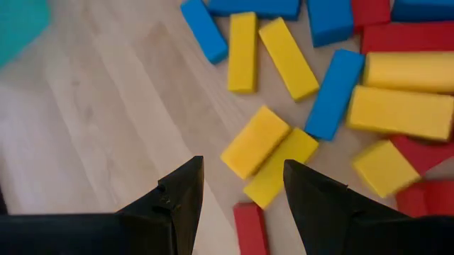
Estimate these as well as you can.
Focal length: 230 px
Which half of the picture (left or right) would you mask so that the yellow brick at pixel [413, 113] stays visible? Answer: Left
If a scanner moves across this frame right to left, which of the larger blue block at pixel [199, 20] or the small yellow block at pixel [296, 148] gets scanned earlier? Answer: The small yellow block
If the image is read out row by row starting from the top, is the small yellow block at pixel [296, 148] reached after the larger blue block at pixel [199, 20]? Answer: Yes
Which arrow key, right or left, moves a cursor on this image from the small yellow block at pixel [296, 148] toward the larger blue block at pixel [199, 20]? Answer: Left
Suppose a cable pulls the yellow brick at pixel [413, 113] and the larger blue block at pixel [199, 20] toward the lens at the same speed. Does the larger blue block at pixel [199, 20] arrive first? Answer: No
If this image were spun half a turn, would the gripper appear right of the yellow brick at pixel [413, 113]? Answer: Yes
